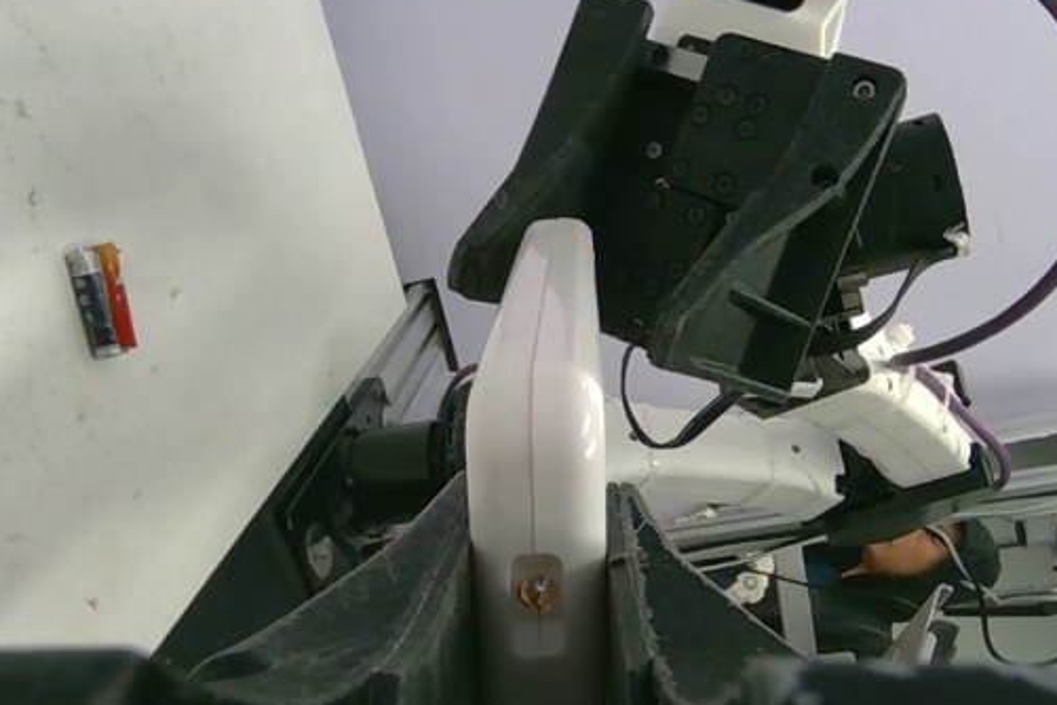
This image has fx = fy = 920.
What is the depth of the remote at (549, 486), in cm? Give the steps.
Real size ≈ 1.6 cm
Edge pixels: (467, 486), (606, 486)
Size in the image = 606 - 467 = 139 px
Depth = focal length × real size / size in the image = 920 × 1.6 / 139 = 10.6 cm
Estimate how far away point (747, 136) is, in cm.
27.8
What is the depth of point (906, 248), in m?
0.340
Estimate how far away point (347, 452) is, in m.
0.559
